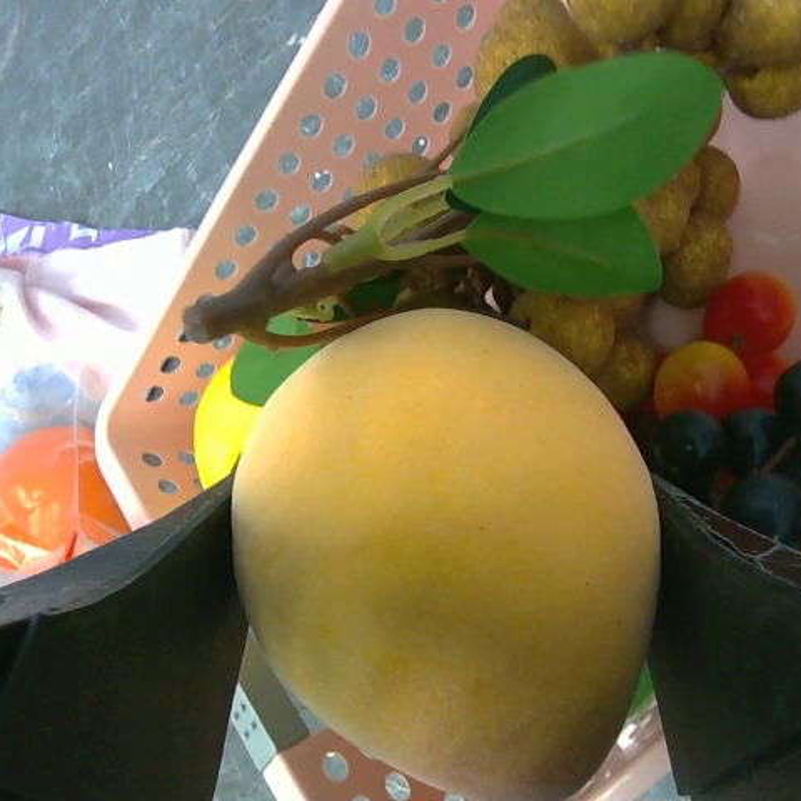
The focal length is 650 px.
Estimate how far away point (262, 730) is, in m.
0.19
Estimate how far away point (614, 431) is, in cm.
10.9
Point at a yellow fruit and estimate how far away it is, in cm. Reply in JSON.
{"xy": [446, 526], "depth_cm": 9.4}
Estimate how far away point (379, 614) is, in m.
0.09
